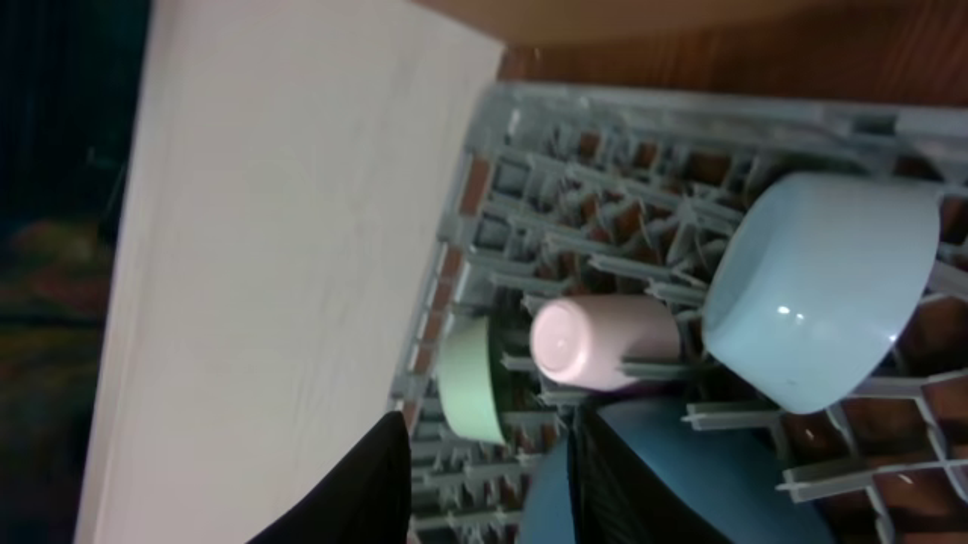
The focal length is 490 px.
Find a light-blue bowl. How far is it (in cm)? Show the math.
Location: (819, 287)
Endpoints: (755, 388), (878, 182)
Span in pixels = √((878 − 755)² + (388 − 182)²) = 240 px
Actual span ≈ 10.7 cm
Depth = focal length × actual span ÷ span in pixels = 490 × 10.7 ÷ 240 = 21.8 cm
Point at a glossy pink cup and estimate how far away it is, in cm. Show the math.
Location: (596, 340)
Endpoints: (530, 343), (679, 343)
Span in pixels = 679 − 530 = 149 px
Actual span ≈ 10.3 cm
Depth = focal length × actual span ÷ span in pixels = 490 × 10.3 ÷ 149 = 33.9 cm
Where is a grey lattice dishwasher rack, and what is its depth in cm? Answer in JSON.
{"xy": [607, 197], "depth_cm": 43.4}
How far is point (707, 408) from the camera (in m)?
0.267
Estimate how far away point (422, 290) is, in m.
0.527
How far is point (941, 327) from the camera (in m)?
0.241
